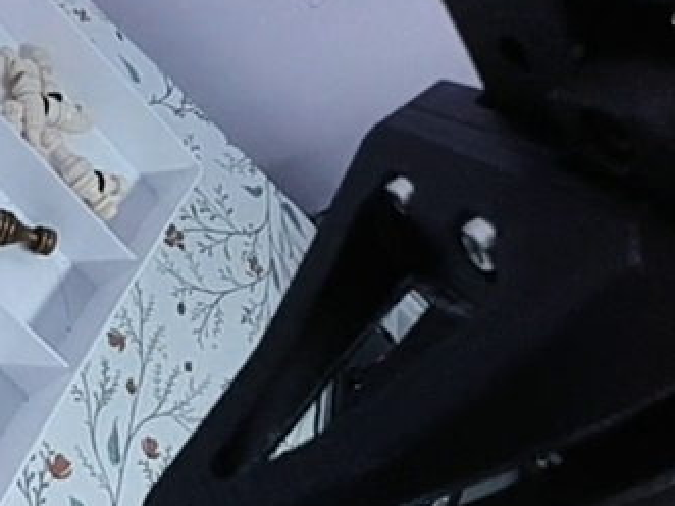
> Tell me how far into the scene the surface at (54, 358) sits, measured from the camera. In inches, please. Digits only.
10.0
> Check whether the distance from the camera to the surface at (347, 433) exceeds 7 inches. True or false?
false
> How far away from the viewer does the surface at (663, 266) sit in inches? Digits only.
2.7
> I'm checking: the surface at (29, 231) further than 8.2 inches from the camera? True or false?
true
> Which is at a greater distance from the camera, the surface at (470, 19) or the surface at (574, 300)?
surface at (470, 19)
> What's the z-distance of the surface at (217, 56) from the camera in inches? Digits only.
20.9
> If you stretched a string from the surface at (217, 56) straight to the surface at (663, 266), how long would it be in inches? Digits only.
19.8
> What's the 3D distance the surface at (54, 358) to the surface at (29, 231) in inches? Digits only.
2.9
